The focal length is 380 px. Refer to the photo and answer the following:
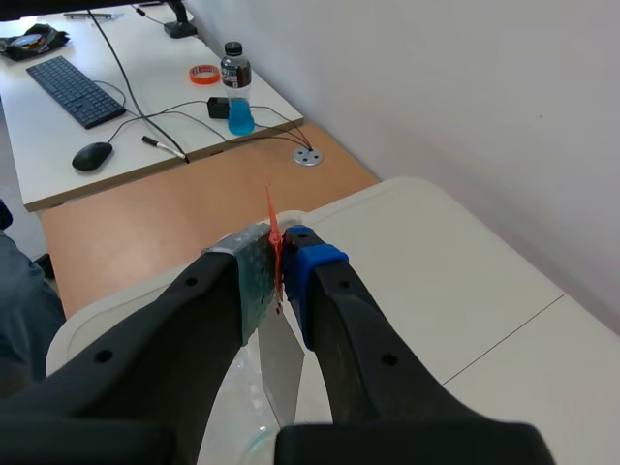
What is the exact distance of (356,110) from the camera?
34.69 inches

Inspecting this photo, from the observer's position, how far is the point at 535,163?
0.56 metres

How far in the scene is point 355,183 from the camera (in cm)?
89.5

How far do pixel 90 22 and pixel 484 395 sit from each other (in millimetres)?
1719

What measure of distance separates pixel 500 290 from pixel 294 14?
2.682 ft

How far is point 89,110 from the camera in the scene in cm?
100.0

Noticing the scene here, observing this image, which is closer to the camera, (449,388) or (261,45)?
(449,388)

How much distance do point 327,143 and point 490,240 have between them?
1.902 feet

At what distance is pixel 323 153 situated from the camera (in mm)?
967

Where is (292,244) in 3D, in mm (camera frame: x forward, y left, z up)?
(116, 7, -4)

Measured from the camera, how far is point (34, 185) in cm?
82.7

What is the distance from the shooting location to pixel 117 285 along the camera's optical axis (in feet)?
2.28

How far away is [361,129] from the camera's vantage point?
89.1 centimetres

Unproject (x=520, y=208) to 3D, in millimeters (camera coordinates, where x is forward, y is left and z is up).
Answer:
(613, -335, 36)

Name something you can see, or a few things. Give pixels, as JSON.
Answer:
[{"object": "handle", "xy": [271, 224]}]

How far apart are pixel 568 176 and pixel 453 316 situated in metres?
0.28

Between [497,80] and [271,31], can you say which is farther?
[271,31]

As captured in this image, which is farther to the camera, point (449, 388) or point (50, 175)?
point (50, 175)
